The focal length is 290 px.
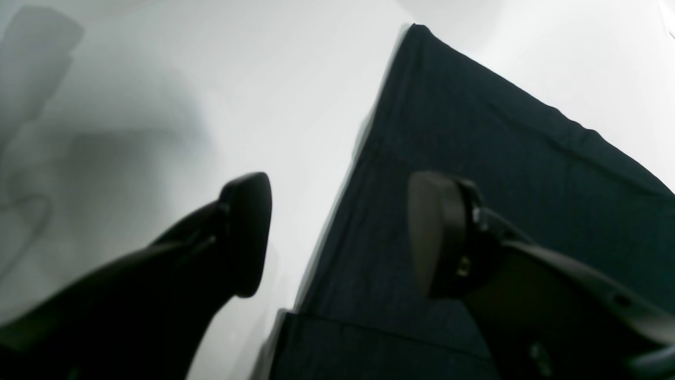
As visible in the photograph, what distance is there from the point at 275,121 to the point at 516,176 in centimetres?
23.0

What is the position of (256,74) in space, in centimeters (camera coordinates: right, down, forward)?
(-7.2, -10.2, 26.3)

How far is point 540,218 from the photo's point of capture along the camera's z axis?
269 millimetres

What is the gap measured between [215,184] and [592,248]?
346 mm

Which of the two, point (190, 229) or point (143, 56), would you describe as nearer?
point (190, 229)

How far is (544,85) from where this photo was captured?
31.1 centimetres

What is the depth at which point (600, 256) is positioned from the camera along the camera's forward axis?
0.881 feet

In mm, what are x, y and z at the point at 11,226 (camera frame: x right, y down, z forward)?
(-227, 25, 204)

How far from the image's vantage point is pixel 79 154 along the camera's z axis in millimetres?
223

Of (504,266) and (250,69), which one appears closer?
(504,266)

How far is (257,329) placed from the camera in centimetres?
21.0

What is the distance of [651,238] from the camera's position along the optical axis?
28.3 centimetres

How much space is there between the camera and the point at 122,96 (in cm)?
23.9

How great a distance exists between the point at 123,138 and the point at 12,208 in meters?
0.09

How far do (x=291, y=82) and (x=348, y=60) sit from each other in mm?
61

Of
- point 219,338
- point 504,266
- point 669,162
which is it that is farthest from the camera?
point 669,162

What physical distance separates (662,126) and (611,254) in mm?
185

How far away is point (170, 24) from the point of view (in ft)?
0.86

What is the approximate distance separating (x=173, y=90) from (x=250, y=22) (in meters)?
0.10

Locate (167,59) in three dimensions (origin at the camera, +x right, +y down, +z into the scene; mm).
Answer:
(-145, -111, 254)

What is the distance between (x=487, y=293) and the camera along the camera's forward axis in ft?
0.25

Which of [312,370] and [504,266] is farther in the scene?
[312,370]

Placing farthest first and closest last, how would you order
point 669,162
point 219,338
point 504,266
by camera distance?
1. point 669,162
2. point 219,338
3. point 504,266
